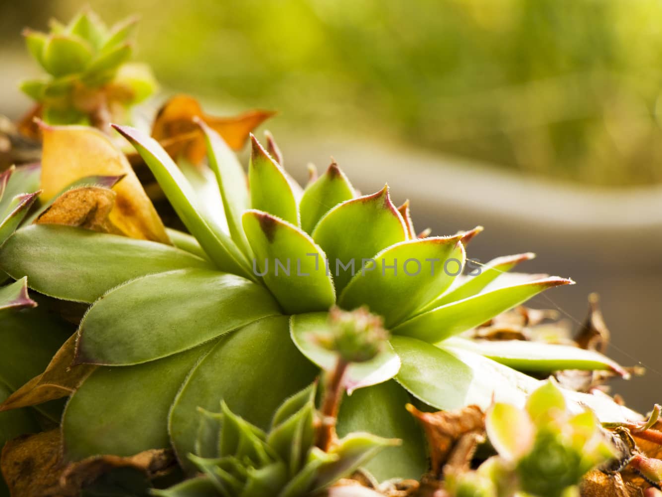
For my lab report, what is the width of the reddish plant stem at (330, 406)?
About 0.1 in
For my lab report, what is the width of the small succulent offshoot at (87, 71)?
About 1.0 in
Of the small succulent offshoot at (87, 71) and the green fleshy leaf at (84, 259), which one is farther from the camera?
The small succulent offshoot
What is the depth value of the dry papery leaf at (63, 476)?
About 6.1 in
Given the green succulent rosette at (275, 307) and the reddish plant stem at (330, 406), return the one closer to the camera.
The reddish plant stem
